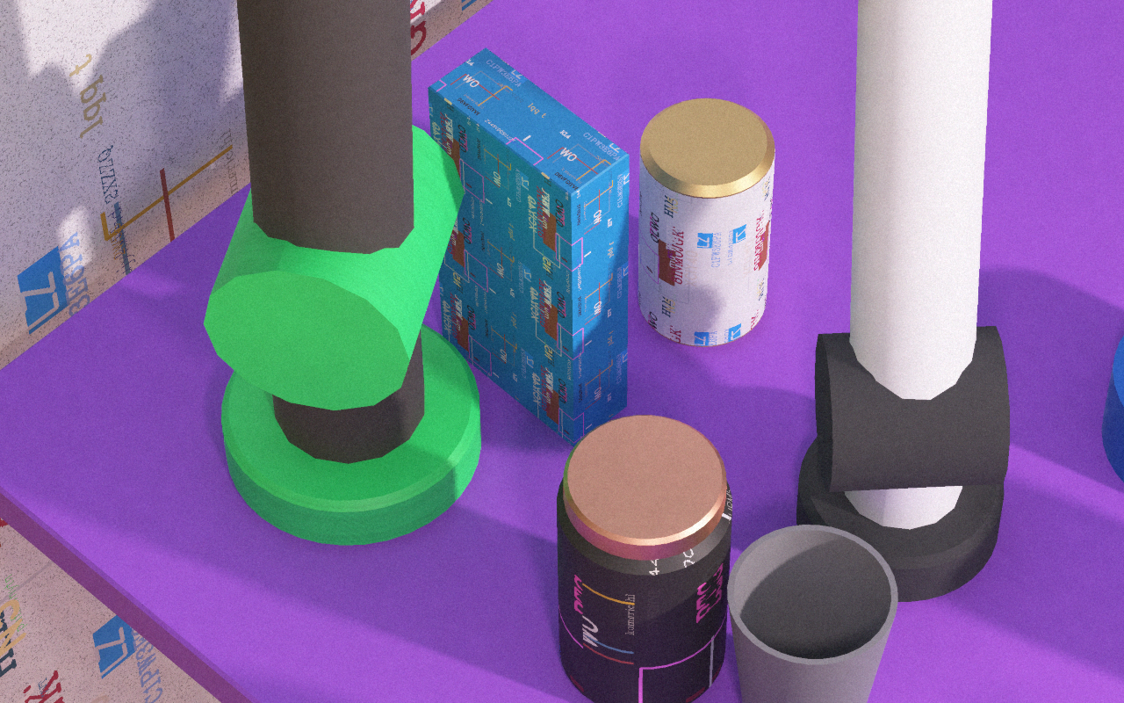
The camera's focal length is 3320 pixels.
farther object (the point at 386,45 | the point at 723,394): point at 723,394
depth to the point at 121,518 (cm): 163
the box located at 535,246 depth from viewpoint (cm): 156
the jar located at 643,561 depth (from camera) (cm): 146
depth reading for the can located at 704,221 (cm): 162
